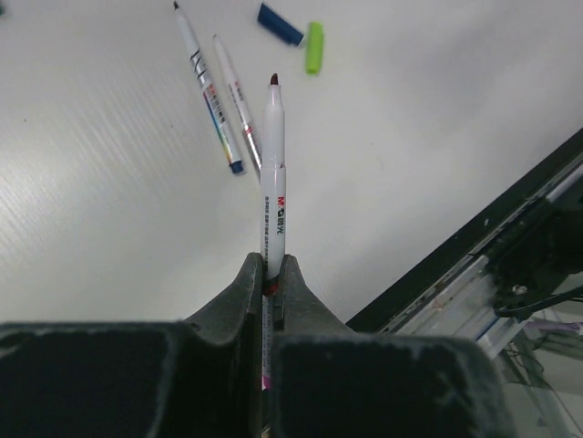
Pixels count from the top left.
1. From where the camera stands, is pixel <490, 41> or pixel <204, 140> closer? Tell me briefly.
Going with pixel <204, 140>.
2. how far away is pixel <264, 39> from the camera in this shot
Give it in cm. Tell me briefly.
28.8 centimetres.
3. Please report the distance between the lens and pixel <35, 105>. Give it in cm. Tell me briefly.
Looks like 23.0 centimetres.
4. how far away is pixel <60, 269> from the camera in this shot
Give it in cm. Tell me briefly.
Estimated at 22.9 centimetres.
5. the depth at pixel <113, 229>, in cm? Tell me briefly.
Somewhere near 24.1 centimetres.
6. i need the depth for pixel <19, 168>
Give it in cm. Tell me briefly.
The depth is 22.5 centimetres.
